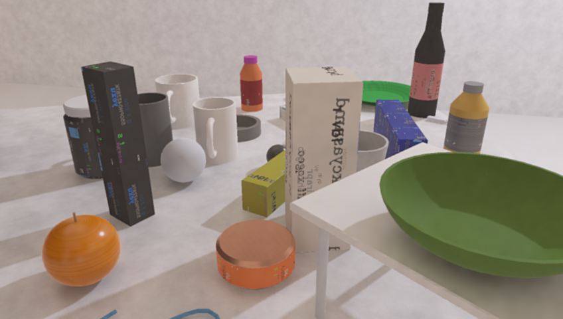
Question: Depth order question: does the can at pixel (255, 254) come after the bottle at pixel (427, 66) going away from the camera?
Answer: Nope

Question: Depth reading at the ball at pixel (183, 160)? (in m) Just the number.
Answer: 0.613

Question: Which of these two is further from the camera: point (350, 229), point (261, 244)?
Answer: point (261, 244)

